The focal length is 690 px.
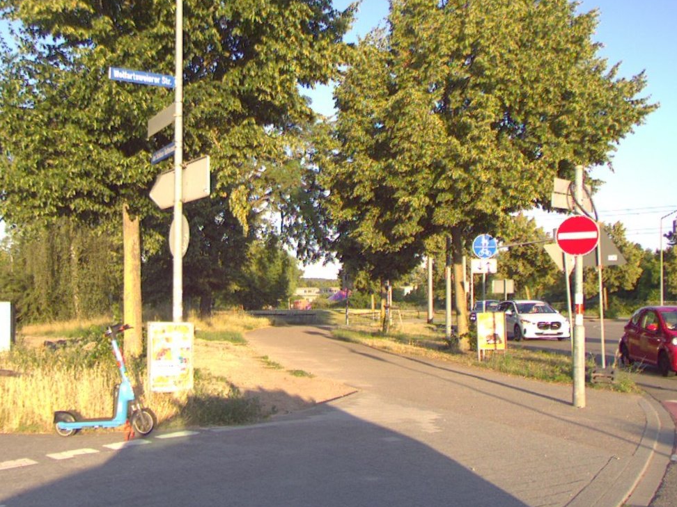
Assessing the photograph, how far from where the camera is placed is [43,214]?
11131 mm

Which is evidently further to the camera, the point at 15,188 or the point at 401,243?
the point at 401,243

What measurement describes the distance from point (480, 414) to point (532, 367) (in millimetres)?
6456

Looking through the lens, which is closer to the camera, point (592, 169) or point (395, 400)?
point (395, 400)

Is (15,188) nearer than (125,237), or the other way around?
(15,188)

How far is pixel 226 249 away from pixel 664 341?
17.8 m

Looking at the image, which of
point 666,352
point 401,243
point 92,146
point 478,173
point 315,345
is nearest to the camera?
point 92,146

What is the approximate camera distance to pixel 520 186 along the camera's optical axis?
17784 millimetres

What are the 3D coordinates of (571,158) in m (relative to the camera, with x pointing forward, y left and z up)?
(19.83, -5.93, 2.38)

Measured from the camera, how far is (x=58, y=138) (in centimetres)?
1117

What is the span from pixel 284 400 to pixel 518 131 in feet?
41.8

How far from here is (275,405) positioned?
30.7 ft

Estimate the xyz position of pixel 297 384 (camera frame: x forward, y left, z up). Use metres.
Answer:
(12.07, 0.72, -2.21)

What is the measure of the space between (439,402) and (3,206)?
763cm

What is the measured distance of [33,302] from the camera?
32.8 metres

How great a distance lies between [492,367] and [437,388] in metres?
4.27

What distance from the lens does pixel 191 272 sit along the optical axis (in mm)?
28909

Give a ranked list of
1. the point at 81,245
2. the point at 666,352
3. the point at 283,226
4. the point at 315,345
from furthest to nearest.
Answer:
the point at 283,226, the point at 81,245, the point at 315,345, the point at 666,352

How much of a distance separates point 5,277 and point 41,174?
25.7 m

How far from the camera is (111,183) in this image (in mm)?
12528

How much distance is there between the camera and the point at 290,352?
18.9m

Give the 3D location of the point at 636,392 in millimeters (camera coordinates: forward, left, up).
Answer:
(12613, -4838, -2255)

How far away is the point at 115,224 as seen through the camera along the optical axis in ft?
41.4
